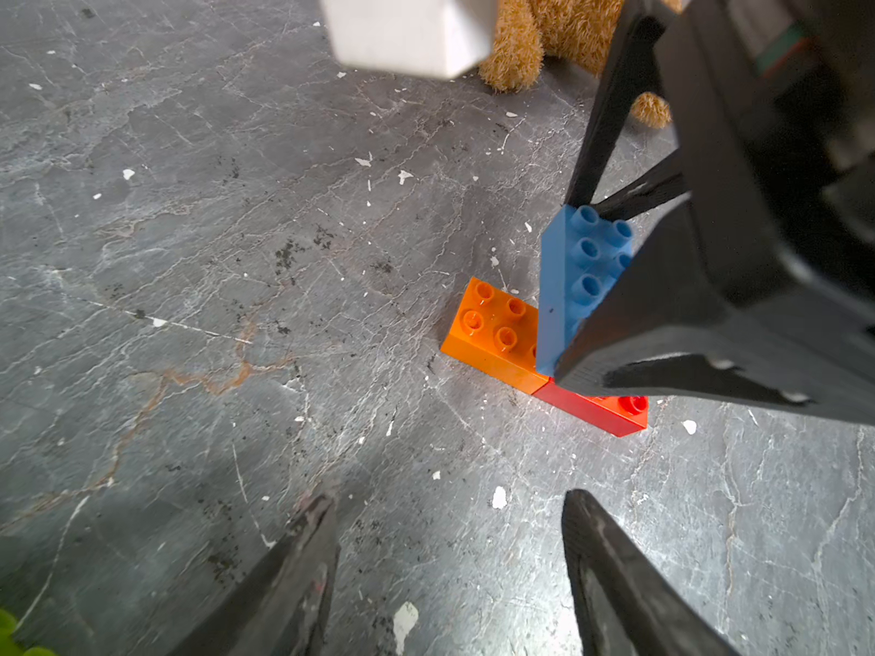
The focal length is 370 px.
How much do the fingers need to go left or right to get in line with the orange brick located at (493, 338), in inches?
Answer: Something like 0.7 inches to the right.
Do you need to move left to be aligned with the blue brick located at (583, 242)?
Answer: nope
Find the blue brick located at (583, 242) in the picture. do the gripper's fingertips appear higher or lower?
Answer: The gripper's fingertips are lower in the picture.
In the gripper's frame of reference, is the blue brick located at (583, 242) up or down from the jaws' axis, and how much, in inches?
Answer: Go 1.9 inches up.
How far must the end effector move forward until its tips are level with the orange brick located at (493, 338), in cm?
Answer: The orange brick located at (493, 338): 7.8 centimeters.
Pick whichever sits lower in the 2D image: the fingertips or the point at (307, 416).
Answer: The fingertips are lower in the 2D image.
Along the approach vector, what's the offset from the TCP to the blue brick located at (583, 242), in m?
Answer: 0.074 meters along the approach axis.
